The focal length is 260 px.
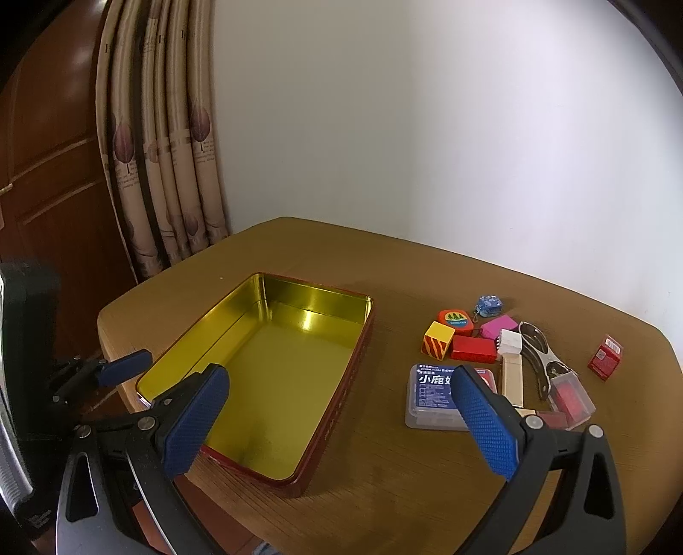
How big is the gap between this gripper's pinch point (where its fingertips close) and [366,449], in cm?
11.8

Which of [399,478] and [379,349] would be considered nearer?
[399,478]

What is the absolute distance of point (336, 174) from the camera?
590 millimetres

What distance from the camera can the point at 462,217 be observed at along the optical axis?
1.540 ft

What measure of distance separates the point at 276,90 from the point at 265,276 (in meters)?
0.570

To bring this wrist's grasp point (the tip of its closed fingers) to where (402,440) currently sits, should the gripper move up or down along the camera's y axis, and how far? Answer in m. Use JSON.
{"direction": "down", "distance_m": 0.095}

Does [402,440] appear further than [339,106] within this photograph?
No

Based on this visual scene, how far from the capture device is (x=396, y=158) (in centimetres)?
48.9

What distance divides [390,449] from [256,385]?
0.153 m

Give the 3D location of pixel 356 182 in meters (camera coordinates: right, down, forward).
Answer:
(0.046, -0.245, 0.572)

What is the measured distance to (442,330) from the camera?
276 millimetres

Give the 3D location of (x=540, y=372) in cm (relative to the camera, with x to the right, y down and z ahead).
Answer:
(23.3, 9.6, 22.2)

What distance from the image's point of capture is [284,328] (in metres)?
0.329

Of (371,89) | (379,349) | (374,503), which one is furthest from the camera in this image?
(371,89)

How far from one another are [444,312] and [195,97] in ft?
3.310

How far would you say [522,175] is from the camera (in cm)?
35.7

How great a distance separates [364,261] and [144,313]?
0.405 metres

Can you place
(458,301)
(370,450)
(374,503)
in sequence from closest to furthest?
(374,503)
(370,450)
(458,301)

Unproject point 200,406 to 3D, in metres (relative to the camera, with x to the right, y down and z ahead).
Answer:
(-0.048, 0.042, 0.077)

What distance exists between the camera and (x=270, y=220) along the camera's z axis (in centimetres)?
80.1

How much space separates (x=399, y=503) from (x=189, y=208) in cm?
99.7

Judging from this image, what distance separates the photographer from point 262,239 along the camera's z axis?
59.3 centimetres

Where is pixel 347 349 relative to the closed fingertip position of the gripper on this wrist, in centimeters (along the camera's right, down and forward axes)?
(1.2, 3.4, 16.9)

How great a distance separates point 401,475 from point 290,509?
0.301 ft

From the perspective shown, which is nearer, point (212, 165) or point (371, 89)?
point (371, 89)

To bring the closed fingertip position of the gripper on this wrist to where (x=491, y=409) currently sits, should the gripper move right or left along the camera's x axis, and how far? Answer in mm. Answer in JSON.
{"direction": "right", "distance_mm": 50}

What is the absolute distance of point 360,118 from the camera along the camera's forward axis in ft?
1.590
